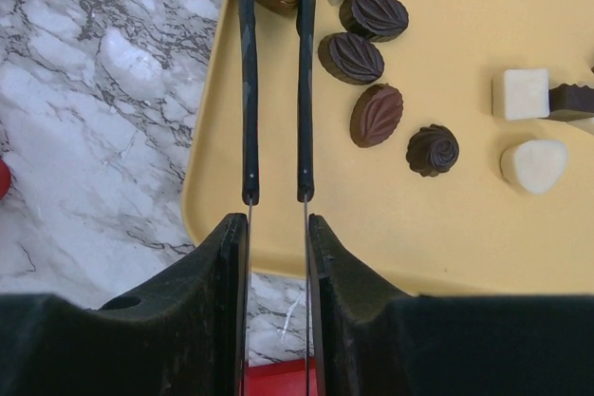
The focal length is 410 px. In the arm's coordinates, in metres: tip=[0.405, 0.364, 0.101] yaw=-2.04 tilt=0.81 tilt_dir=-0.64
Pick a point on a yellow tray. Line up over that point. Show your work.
Yellow tray: pixel (520, 4)
Where the gripper would land: (259, 194)
Gap right in the image ~ 0.151 m
Gap up in the image ~ 0.106 m
Image right, in the arm's axes = (cos(yaw), sin(yaw)) = (cos(-2.04), sin(-2.04)) = (-0.452, -0.892)
Image up, in the arm's axes = (-sin(yaw), cos(yaw)) = (0.892, -0.452)
Move = gap right * image right + gap up * image up = 0.151 * (-0.452, -0.892) + 0.106 * (0.892, -0.452) = (0.026, -0.183) m
Goal = tip + move = (0.405, 0.364) + (0.026, -0.183) = (0.431, 0.181) m
Length of the move = sqrt(0.026**2 + (-0.183)**2) = 0.185 m
Lined up before moving (within 0.02 m)? 0.185 >= 0.02, so no
